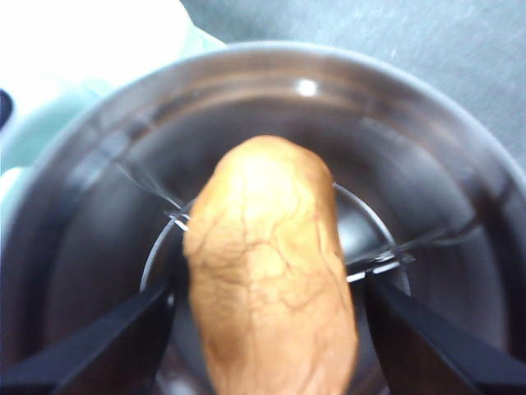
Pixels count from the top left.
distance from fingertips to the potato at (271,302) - 25 millimetres.
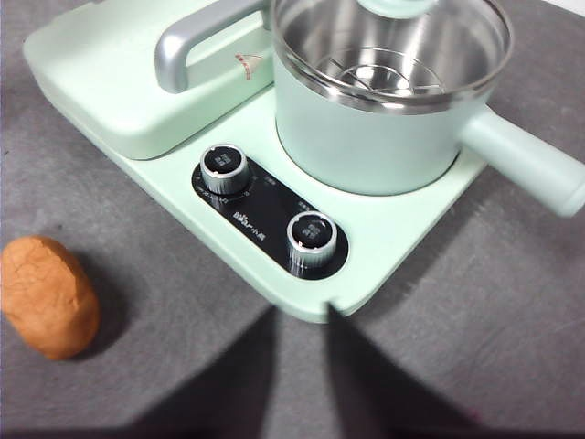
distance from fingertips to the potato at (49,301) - 214 millimetres.
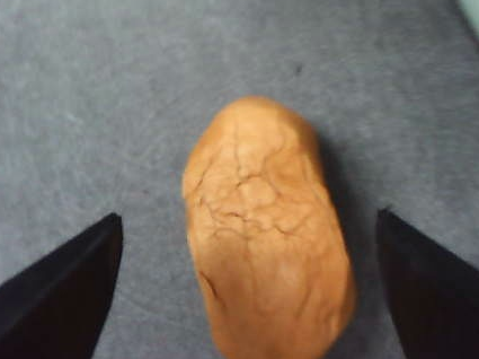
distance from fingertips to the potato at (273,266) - 33 millimetres.
